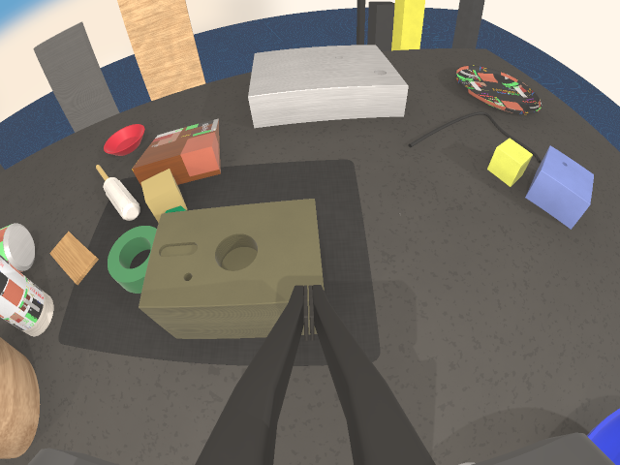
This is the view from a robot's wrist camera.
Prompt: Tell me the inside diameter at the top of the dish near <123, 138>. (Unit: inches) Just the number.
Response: 2

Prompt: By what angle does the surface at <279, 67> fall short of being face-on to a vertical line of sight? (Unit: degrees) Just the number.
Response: 0

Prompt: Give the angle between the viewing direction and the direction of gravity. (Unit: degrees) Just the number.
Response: 37

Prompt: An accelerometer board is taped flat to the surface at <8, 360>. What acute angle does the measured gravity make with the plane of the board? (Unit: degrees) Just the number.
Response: 7

